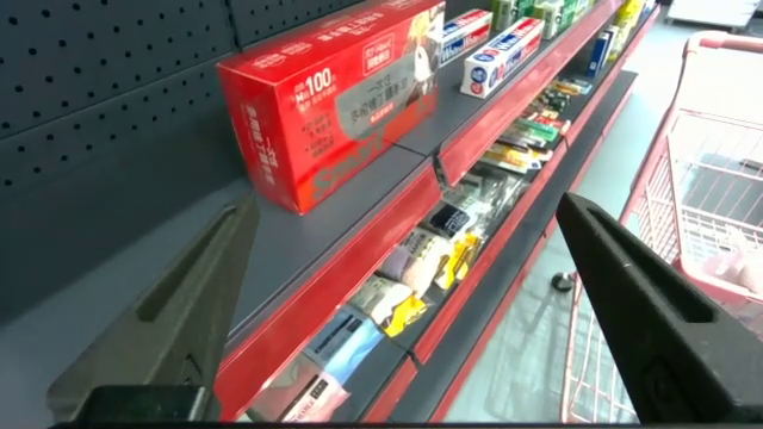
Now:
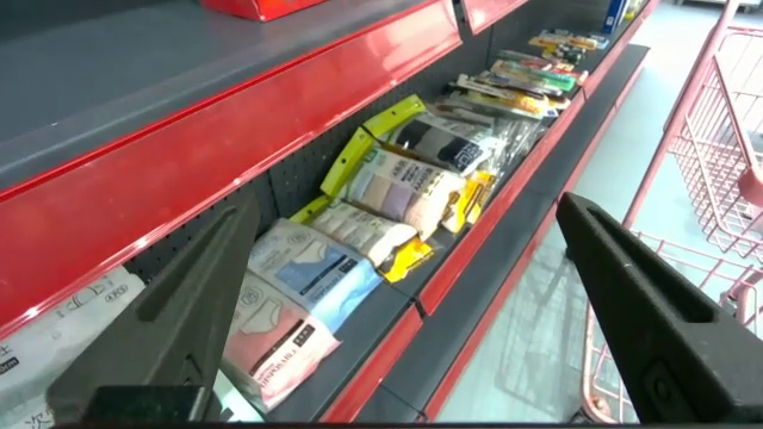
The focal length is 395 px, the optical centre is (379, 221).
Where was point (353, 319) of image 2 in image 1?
[359, 372]
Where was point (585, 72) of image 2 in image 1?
[568, 121]
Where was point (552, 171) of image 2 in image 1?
[540, 204]
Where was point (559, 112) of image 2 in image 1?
[542, 164]
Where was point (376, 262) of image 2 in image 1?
[377, 321]
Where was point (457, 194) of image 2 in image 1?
[447, 257]
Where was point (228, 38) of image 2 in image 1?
[281, 243]
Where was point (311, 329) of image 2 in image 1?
[325, 383]
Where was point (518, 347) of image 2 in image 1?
[505, 373]
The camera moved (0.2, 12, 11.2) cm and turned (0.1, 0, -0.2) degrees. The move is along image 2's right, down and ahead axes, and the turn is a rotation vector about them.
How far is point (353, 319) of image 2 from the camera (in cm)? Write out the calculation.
Match in image 1: (359, 372)
Lens distortion: small
With the camera's turn undone = (359, 372) rotated by (-0.1, 0, 0.2) degrees = (358, 373)
Shift in y = 373 - 319 = 54 px
Pixels from centre = 373 - 221 = 152 px
Depth = (focal length × move down - pixels from centre × move ahead) / shift = (395 × 12 - 152 × 11.2) / 54 = (4740 - 1702.4) / 54 = 3037.6 / 54 = 56.3 cm
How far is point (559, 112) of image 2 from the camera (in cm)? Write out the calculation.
Match in image 1: (542, 164)
Lens distortion: small
With the camera's turn undone = (542, 164) rotated by (-0.1, 0, 0.2) degrees = (542, 165)
Shift in y = 165 - 112 = 53 px
Pixels from centre = 165 - 221 = -56 px
Depth = (focal length × move down - pixels from centre × move ahead) / shift = (395 × 12 - (-56) × 11.2) / 53 = (4740 - (-627.2)) / 53 = 5367.2 / 53 = 101.3 cm
